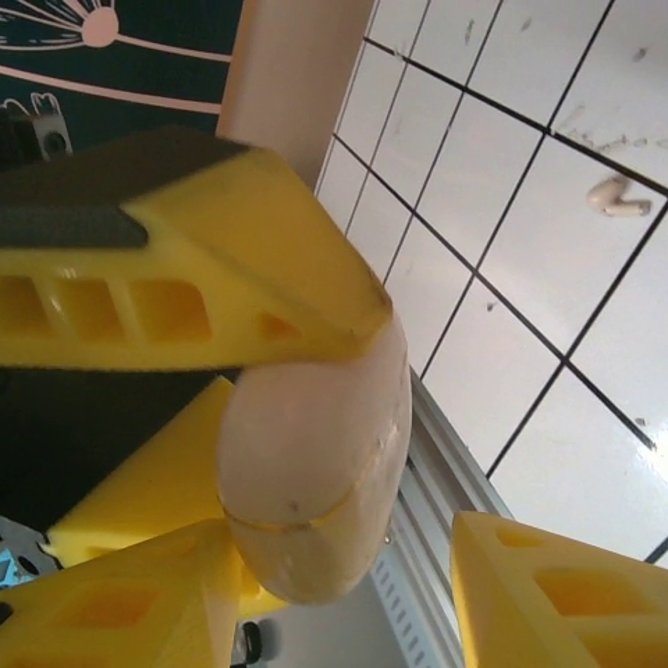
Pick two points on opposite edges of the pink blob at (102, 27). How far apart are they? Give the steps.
Actual size ≈ 3.5 cm
Edge pixels: (82, 27), (118, 27)
Size in the image = 118 - 82 = 36 px
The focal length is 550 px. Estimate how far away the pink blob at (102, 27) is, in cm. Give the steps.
Distance from the camera = focal length × actual size / size in the image = 550 × 3.5 / 36 = 53.5 cm
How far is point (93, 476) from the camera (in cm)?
12.2
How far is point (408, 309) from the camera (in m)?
0.456
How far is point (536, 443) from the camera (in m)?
0.325
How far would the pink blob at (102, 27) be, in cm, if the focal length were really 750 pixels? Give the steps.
Distance from the camera = focal length × actual size / size in the image = 750 × 3.5 / 36 = 72.9 cm
